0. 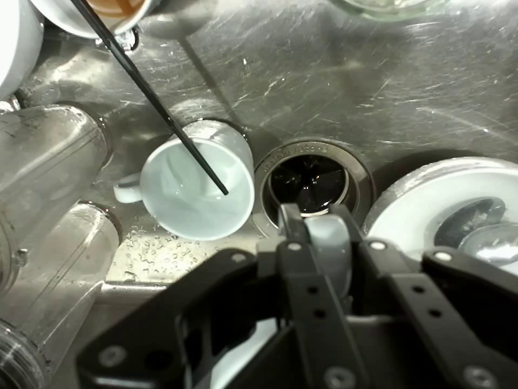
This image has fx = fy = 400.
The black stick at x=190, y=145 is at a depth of 27.7 cm.
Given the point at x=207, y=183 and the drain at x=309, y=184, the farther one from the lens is the drain at x=309, y=184.
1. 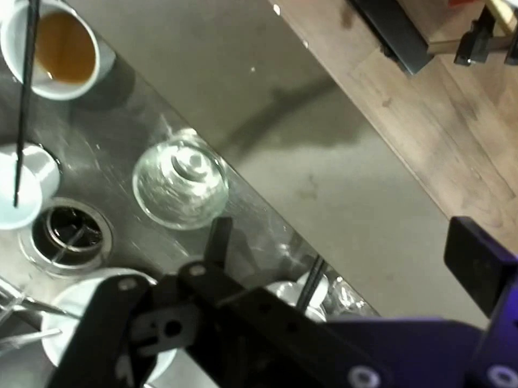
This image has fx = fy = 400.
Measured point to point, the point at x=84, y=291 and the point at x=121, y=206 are 11.0 cm apart.
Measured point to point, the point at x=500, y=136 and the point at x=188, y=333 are 145.9 cm apart.
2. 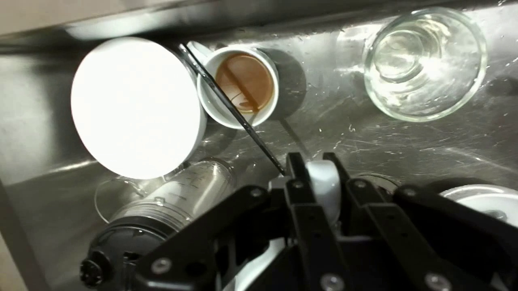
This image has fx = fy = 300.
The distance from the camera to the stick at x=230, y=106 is 31.8 cm.
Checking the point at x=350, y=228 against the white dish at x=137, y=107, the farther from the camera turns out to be the white dish at x=137, y=107.
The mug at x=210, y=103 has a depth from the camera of 33.4 cm.
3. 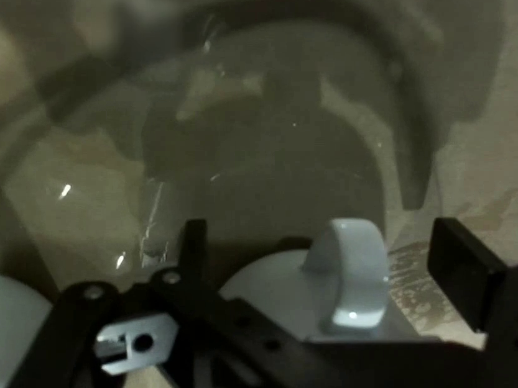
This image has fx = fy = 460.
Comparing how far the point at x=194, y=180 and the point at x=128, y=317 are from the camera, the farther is the point at x=194, y=180.
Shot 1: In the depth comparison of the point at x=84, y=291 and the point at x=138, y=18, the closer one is the point at x=138, y=18.
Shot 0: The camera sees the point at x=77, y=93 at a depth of 34.1 cm.
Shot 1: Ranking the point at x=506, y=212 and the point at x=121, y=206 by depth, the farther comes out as the point at x=506, y=212.
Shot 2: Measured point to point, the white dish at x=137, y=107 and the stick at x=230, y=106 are 11.0 cm apart.
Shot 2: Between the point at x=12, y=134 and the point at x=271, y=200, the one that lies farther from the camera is the point at x=12, y=134.
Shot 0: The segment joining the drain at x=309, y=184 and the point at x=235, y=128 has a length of 9.3 cm.
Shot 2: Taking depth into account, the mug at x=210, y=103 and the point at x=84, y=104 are 15.2 cm apart.
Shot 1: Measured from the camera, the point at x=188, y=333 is 11.7 cm away.
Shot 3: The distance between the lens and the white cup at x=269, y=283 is 15.7 cm.
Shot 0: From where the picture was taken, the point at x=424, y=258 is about 12.3 cm away.
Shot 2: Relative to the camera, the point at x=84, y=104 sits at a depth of 34.8 cm.
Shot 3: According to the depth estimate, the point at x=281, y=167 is 16.7 cm from the camera.
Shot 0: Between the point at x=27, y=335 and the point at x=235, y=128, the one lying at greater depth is the point at x=235, y=128.
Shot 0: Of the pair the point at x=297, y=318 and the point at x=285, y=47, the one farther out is the point at x=285, y=47.
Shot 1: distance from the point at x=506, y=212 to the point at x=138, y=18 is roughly 151.7 cm
